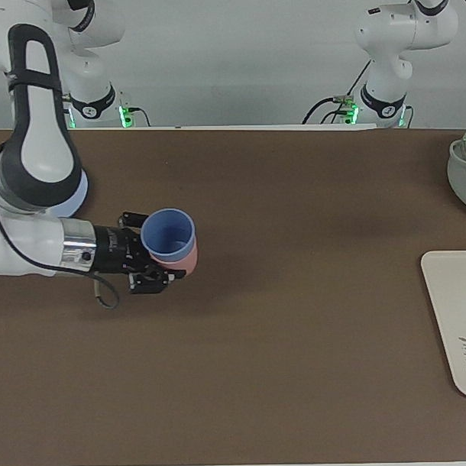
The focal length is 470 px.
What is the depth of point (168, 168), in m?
1.168
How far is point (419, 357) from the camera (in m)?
0.899
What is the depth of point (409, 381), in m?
0.871
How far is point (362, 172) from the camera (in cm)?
117.2
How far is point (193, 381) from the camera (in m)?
0.864
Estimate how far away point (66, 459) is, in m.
0.785
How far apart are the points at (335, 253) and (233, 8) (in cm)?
102.8
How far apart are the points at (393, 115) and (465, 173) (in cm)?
34.2
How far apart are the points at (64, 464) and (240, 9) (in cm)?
144.9
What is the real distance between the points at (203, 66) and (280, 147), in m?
0.771
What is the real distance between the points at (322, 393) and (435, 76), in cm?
152.1
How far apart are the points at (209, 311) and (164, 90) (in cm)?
121.8
